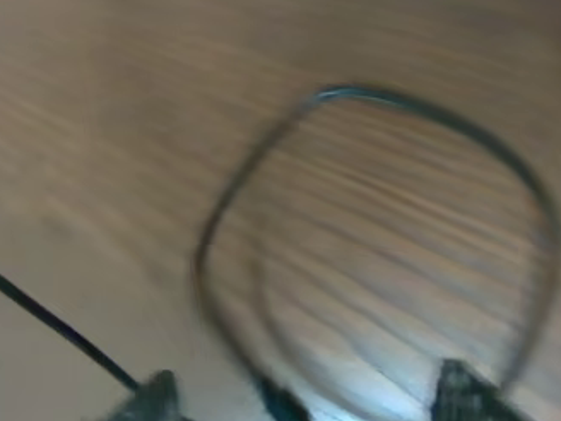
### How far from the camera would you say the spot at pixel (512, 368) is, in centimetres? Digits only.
22.1

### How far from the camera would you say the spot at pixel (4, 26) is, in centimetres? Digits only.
38.7

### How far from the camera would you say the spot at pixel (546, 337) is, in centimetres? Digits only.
21.6

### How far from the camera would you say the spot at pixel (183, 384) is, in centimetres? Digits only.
29.2

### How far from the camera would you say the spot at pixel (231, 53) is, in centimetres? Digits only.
29.8

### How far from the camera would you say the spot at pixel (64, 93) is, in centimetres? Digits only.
35.3

